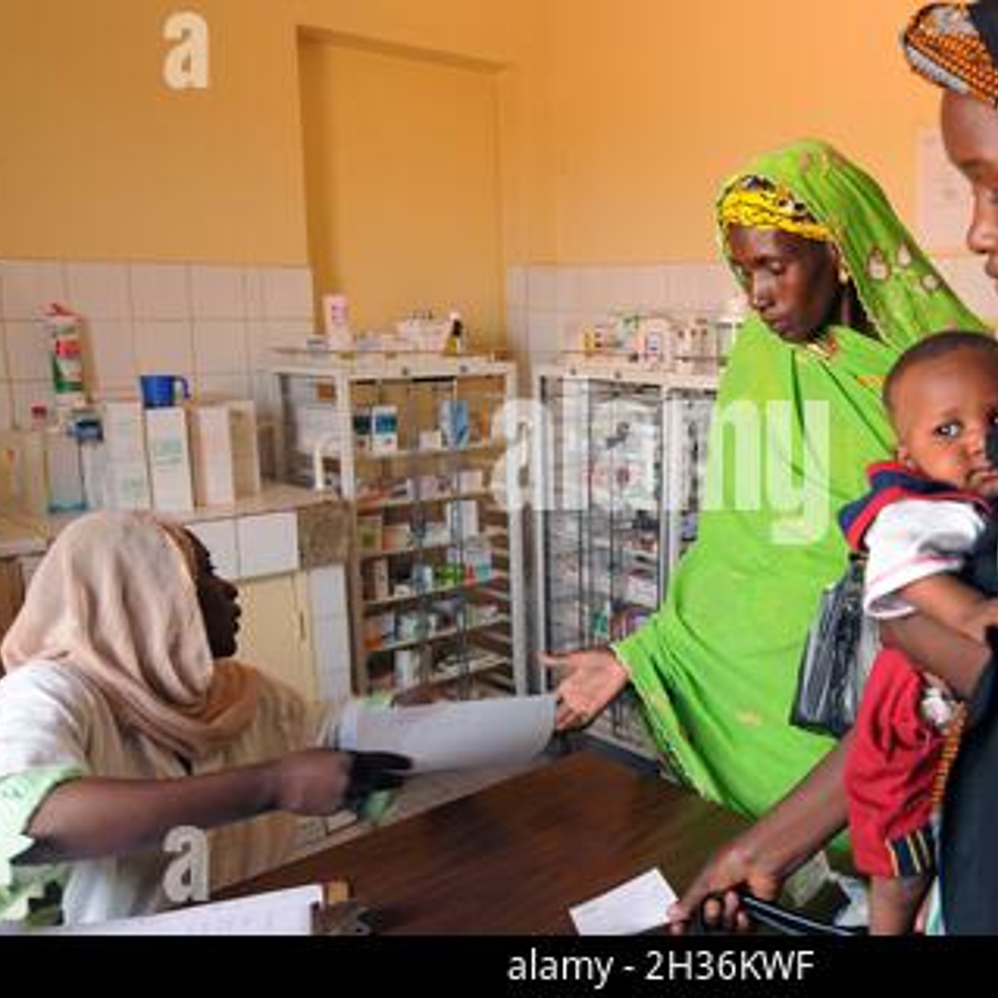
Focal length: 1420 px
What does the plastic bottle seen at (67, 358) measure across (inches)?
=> 2.3 inches
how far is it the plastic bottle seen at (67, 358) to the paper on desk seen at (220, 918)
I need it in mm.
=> 1721 millimeters
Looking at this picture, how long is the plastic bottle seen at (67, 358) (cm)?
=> 19.1 centimeters
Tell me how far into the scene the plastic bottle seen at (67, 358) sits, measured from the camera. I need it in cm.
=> 261.8 centimeters
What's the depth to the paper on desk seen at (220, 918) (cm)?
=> 118.2 centimeters
